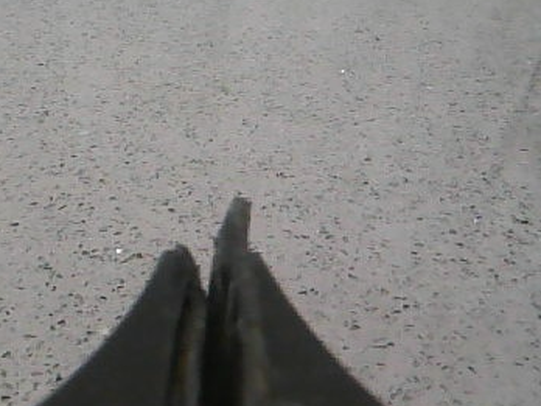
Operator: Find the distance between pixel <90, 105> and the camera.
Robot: Looks like 34.6 centimetres.
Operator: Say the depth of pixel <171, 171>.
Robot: It's 30.0 centimetres away.
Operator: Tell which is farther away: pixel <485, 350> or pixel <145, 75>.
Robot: Pixel <145, 75> is the more distant one.
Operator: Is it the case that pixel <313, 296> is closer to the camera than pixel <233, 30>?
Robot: Yes
